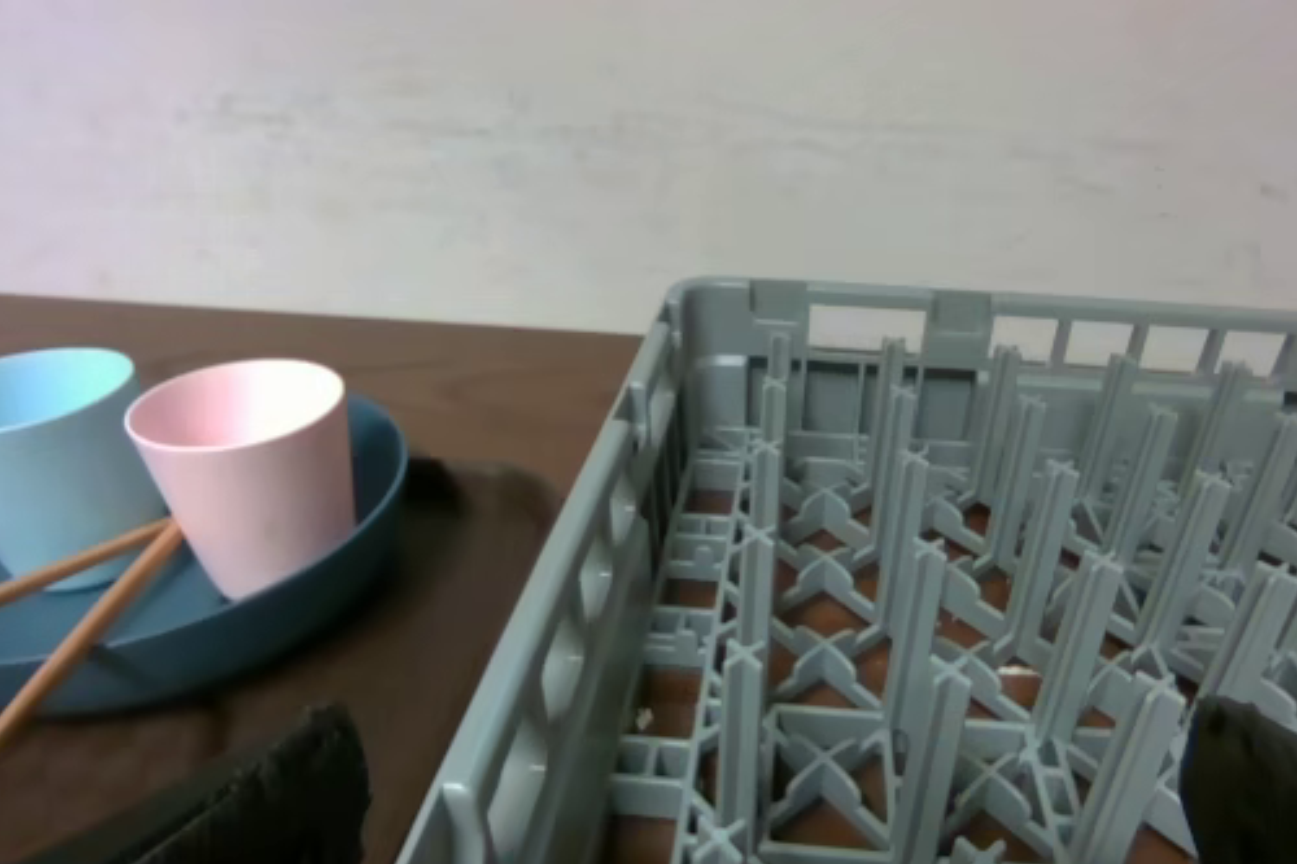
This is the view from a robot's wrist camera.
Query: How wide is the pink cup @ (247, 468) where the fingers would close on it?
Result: 72 millimeters
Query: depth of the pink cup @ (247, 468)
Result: 295 millimeters
